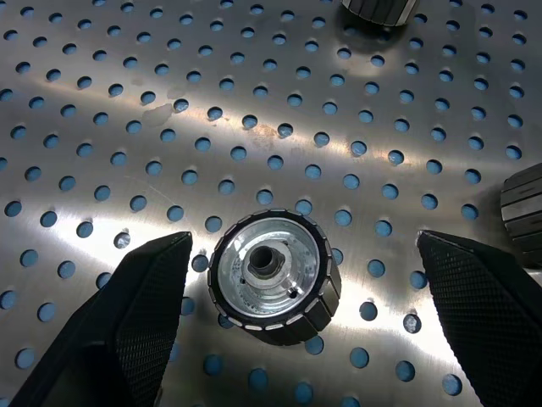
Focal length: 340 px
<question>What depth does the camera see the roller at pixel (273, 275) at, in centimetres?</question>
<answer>9.5 centimetres.</answer>
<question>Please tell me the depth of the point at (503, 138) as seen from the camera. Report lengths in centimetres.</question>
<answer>14.5 centimetres.</answer>
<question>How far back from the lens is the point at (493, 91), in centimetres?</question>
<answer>15.4 centimetres.</answer>
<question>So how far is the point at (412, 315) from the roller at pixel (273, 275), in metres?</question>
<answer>0.058 metres.</answer>
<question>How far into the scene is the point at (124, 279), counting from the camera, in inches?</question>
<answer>2.8 inches.</answer>
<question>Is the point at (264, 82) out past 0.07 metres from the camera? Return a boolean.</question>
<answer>True</answer>
